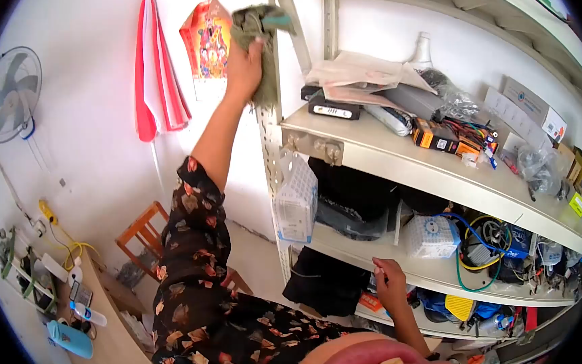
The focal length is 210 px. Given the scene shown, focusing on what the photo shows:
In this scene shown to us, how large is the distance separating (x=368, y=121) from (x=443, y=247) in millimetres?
456

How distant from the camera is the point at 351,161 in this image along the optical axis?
37.8 cm

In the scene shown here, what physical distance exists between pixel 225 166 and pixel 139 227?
3.033ft

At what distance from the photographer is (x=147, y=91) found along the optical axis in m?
0.919

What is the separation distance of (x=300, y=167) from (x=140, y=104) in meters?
1.128

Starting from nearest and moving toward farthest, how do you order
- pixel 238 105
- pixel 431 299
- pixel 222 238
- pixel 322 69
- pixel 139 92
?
pixel 238 105
pixel 222 238
pixel 322 69
pixel 431 299
pixel 139 92

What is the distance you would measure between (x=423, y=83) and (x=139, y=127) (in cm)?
149.3

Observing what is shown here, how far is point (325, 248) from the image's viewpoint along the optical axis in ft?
1.992

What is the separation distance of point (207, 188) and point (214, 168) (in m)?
0.036

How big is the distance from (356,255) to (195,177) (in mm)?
498

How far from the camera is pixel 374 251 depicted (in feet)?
1.884

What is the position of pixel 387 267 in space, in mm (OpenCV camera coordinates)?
(215, 193, 402)

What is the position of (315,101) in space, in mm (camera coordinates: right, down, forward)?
(55, -175, 430)

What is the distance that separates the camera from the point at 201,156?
0.312m

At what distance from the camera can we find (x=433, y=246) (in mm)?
505

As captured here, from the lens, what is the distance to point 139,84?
890mm

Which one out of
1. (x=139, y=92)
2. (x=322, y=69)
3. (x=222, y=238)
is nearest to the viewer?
(x=222, y=238)

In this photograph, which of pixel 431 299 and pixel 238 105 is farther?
pixel 431 299

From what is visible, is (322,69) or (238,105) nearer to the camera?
(238,105)

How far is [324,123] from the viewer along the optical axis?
45.2cm

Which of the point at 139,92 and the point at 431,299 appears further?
the point at 139,92

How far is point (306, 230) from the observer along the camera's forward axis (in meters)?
0.502

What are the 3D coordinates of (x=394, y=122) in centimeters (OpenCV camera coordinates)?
(20.9, -11.9, 37.2)
